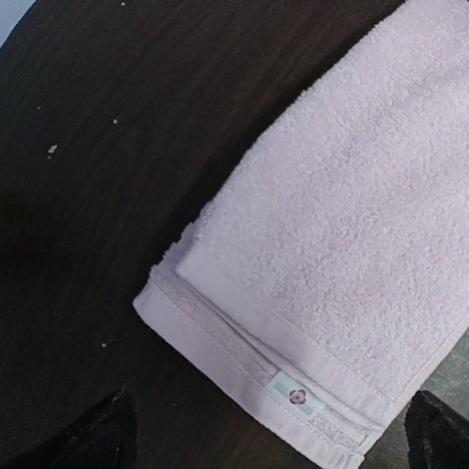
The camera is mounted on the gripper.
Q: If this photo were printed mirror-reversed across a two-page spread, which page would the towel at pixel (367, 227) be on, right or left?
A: Left.
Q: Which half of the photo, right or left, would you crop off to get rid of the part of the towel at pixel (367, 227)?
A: Right.
